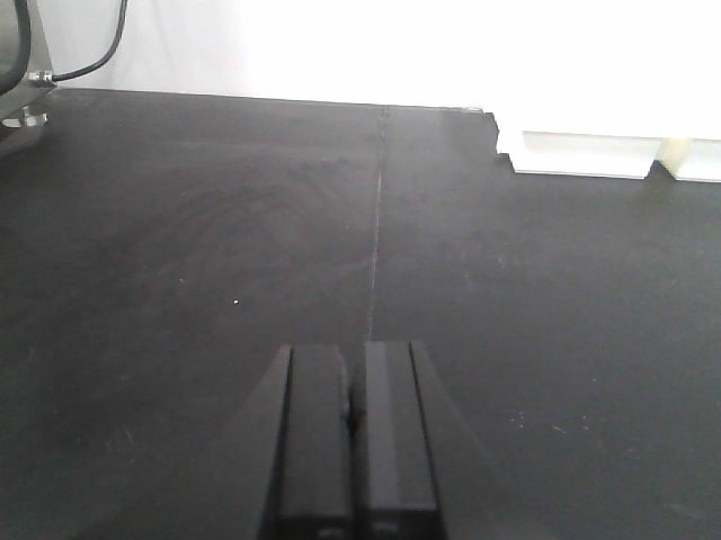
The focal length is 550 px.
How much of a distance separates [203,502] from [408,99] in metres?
0.733

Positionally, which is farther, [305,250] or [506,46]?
[506,46]

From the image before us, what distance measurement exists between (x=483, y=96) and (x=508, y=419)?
1.765ft

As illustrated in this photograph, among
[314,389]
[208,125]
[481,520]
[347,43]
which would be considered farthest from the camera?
[347,43]

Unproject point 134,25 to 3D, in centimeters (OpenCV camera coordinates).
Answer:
(-28.2, -29.1, 73.2)

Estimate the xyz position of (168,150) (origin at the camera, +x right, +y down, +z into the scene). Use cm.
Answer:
(-19.7, -10.5, 60.6)

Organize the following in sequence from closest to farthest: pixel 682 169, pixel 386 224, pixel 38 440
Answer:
pixel 38 440, pixel 386 224, pixel 682 169

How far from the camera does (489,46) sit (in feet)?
2.329

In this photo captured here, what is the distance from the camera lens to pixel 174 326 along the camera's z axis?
0.361 meters

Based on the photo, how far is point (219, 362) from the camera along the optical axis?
33.4 cm

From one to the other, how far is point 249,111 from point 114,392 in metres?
0.477

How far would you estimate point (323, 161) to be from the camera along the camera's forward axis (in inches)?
23.21

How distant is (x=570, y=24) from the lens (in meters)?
0.683

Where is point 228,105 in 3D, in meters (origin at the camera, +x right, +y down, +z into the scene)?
(-0.160, -0.188, 0.735)

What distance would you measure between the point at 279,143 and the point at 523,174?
267 mm

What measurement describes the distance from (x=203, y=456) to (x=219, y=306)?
0.309 meters

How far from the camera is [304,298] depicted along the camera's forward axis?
389 mm

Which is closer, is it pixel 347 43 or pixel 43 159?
pixel 43 159

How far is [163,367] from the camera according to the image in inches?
12.98

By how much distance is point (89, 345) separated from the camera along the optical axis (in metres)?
0.344

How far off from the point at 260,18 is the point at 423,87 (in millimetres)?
229

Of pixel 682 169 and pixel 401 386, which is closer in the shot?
pixel 401 386

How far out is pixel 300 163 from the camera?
0.585m
